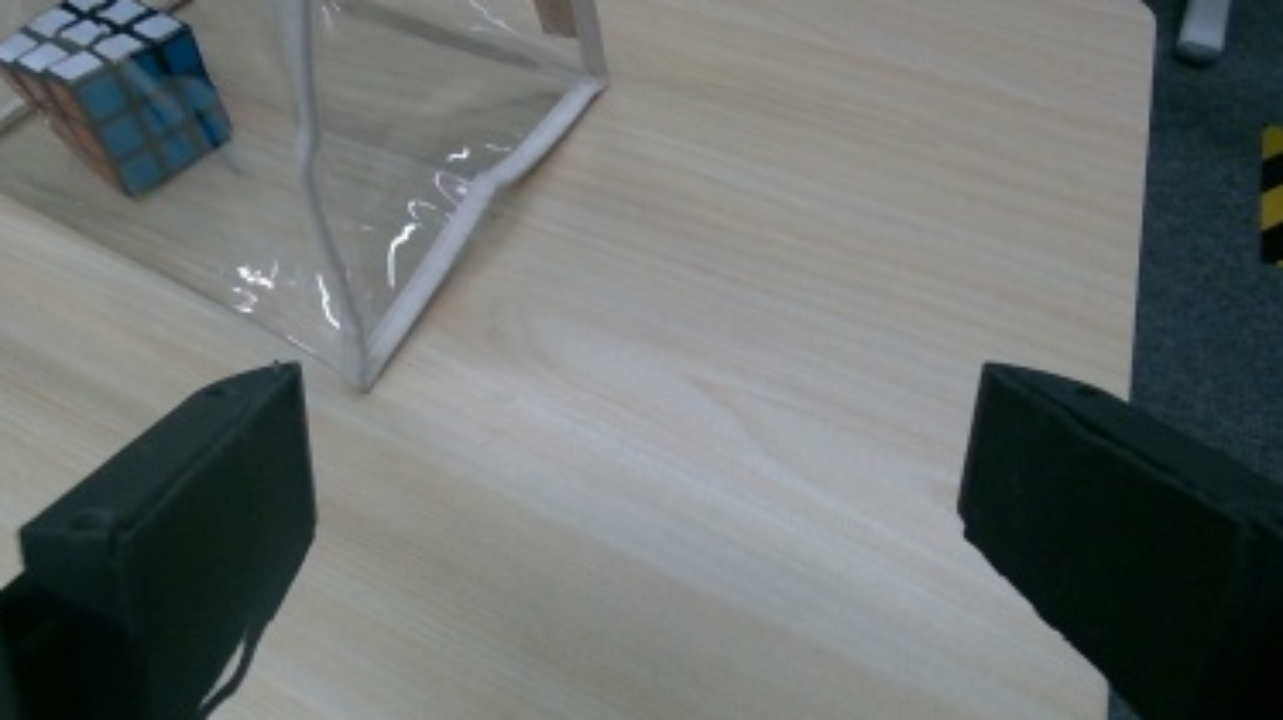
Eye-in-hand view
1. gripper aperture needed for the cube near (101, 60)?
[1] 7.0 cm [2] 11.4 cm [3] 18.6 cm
1
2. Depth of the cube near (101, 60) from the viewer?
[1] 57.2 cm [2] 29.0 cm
2
